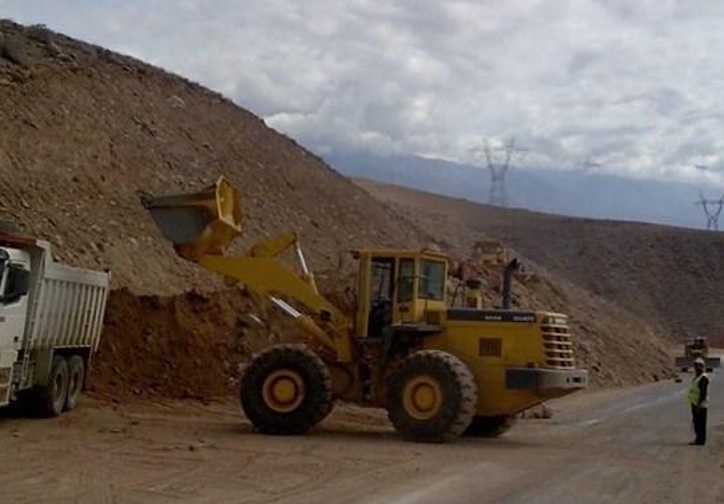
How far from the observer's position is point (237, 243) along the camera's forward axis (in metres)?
34.0

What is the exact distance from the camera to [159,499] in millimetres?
10723

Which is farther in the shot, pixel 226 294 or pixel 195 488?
pixel 226 294

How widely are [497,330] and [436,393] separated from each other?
156 centimetres

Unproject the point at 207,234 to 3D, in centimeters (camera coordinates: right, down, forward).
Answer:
(-256, -29, 1744)

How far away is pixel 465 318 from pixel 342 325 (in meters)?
2.13

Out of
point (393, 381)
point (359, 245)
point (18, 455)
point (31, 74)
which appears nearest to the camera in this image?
point (18, 455)

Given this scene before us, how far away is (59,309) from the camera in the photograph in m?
17.2

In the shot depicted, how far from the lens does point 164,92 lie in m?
43.0

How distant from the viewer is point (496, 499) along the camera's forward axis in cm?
1167

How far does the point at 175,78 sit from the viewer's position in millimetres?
45877

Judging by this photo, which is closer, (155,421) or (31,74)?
(155,421)

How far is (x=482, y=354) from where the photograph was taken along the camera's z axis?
17.4 m

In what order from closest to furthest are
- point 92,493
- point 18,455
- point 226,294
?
point 92,493 → point 18,455 → point 226,294

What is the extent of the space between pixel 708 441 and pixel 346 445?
752cm

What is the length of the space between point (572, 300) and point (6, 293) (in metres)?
44.4

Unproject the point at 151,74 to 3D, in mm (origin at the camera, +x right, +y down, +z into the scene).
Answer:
(-8737, -7367, 43851)

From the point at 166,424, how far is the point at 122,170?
16.9 metres

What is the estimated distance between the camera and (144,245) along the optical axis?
28941 millimetres

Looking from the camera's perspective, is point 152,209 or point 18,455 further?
point 152,209

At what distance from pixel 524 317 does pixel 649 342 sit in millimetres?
45335

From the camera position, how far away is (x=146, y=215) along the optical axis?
1207 inches

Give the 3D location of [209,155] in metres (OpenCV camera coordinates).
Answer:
(-5.82, -3.66, 40.13)
